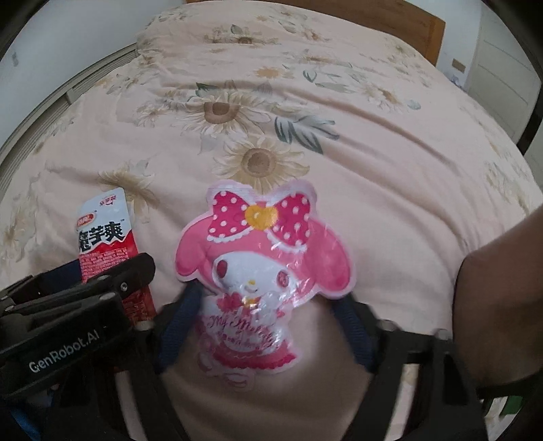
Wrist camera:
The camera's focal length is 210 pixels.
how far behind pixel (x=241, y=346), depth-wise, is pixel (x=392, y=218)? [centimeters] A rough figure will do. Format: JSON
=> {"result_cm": 4}
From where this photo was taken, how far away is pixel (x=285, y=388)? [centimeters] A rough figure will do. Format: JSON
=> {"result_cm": 8}
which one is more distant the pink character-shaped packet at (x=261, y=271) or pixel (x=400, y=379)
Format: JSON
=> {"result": "pink character-shaped packet at (x=261, y=271)"}
